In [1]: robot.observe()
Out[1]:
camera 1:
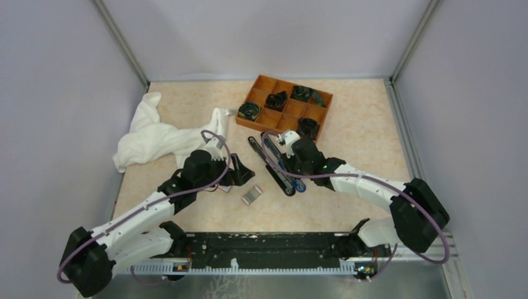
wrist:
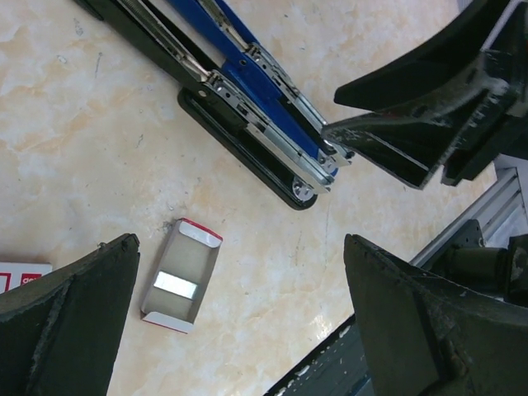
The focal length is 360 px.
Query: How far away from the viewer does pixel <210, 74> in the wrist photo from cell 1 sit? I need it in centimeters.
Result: 25.3 centimetres.
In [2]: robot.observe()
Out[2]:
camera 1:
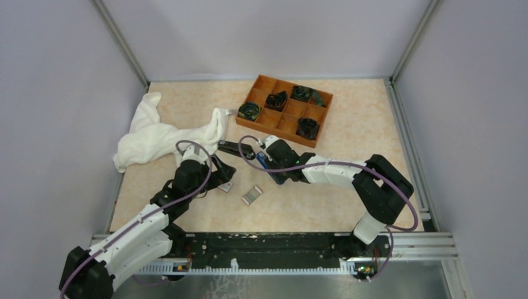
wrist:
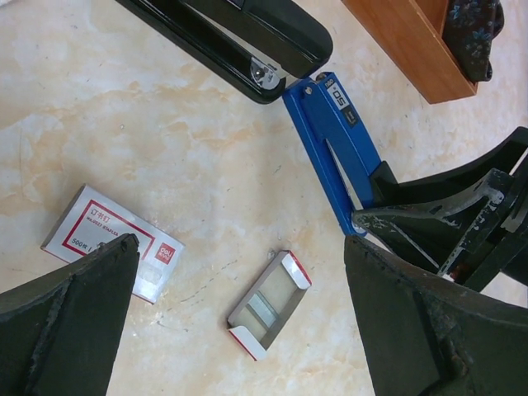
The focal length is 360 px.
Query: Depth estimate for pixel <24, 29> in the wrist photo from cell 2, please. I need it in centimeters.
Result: 16.9 centimetres.
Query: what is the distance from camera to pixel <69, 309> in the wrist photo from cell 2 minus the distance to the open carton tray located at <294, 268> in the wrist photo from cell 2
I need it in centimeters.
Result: -19.1 centimetres.
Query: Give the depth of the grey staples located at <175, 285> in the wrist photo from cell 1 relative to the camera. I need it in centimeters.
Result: 25.0 centimetres.
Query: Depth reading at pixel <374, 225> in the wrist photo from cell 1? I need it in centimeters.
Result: 40.9 centimetres.
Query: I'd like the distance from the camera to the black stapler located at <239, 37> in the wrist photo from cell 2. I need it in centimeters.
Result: 20.9 centimetres.
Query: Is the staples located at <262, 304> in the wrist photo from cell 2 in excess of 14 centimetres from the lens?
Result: Yes.
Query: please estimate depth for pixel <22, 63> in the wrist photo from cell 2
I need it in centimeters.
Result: 16.8 centimetres.
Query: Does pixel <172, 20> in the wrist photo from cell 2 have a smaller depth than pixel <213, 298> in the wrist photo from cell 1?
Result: Yes.
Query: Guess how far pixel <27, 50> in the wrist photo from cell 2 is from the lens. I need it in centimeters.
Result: 17.0 centimetres.
